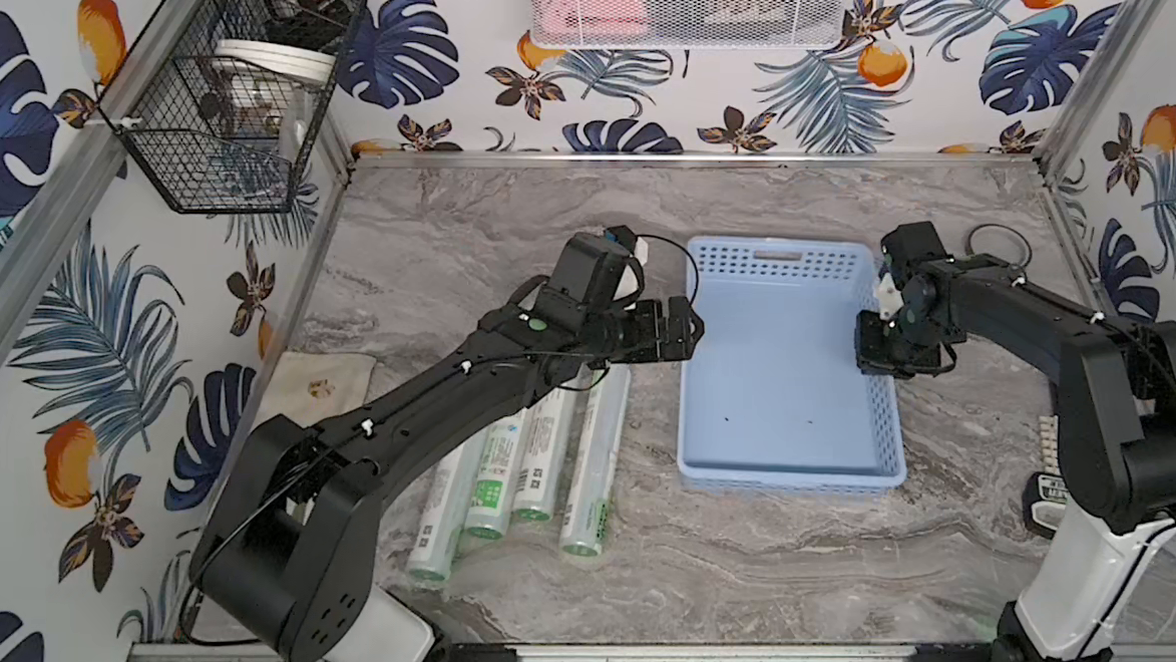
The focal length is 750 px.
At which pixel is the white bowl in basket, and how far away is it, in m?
(298, 60), 0.814 m
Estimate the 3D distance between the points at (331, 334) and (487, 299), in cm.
21.6
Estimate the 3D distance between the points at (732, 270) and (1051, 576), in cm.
54.2
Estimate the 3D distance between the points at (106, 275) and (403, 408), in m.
0.454
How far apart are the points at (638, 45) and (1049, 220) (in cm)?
70.7
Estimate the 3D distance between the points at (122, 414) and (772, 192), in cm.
88.9
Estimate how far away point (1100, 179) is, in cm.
115.9
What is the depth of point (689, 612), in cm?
80.8
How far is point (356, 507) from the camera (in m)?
0.433
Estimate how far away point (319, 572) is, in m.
0.434
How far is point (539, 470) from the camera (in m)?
0.861
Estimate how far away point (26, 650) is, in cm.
64.6
